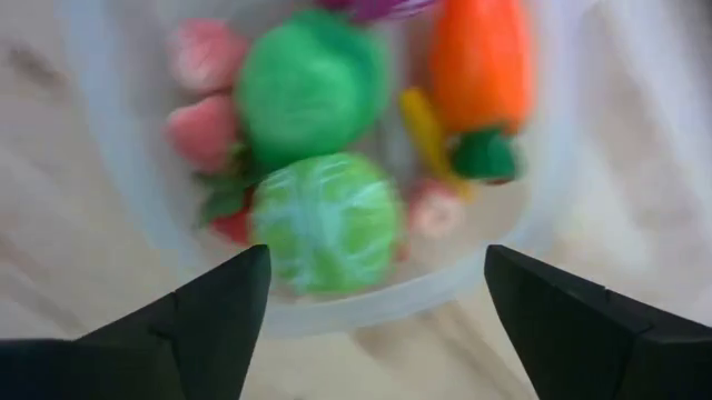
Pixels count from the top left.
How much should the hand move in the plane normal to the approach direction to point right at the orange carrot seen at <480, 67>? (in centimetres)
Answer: Right by 4 cm and up by 6 cm
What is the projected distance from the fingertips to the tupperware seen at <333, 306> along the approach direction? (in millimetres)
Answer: About 73 mm
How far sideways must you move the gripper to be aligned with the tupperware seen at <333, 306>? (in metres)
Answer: Left by 0.02 m
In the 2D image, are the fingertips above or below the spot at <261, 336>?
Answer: Above
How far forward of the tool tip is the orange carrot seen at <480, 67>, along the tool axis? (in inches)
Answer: About 3 in
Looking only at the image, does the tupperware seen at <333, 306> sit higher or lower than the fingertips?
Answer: Lower
